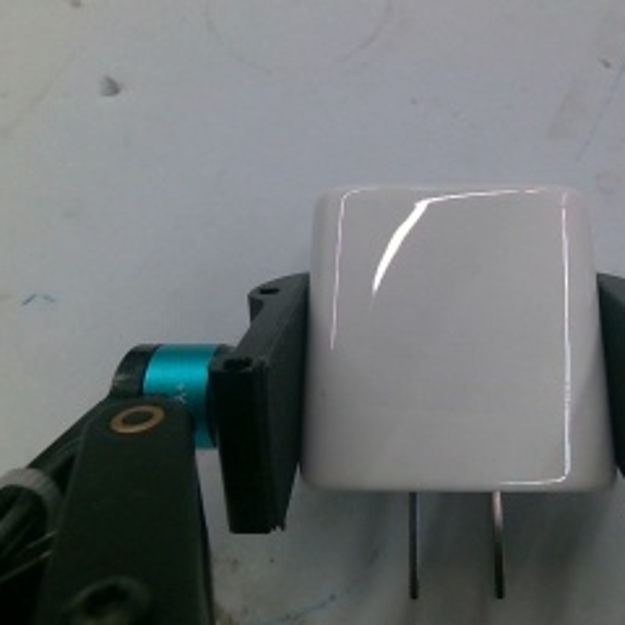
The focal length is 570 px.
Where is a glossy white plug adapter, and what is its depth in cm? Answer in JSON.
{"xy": [457, 365], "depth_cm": 7.7}
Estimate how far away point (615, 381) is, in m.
0.08
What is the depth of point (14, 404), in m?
0.12
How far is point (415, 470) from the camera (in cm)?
7.4
